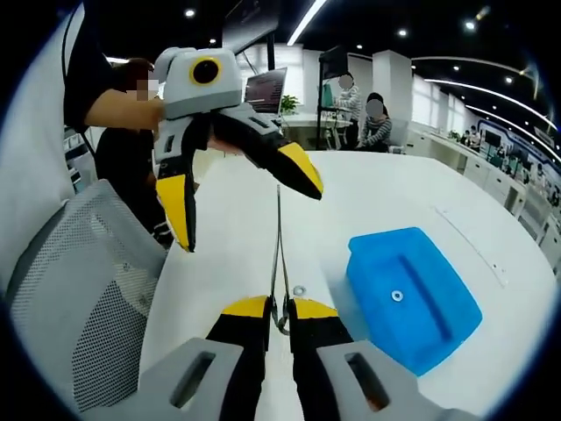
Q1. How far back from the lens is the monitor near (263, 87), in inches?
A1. The estimated depth of the monitor near (263, 87) from the camera is 28.9 in.

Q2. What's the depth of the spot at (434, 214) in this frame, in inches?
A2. The distance from the camera to the spot at (434, 214) is 12.8 in.

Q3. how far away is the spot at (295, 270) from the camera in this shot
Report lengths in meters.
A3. The spot at (295, 270) has a depth from the camera of 0.229 m.

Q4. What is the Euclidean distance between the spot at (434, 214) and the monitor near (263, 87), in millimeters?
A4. Measured point to point, the spot at (434, 214) and the monitor near (263, 87) are 855 mm apart.

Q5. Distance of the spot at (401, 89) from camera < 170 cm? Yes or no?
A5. no

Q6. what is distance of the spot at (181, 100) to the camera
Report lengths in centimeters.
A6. The z-distance from the camera to the spot at (181, 100) is 12.2 cm.

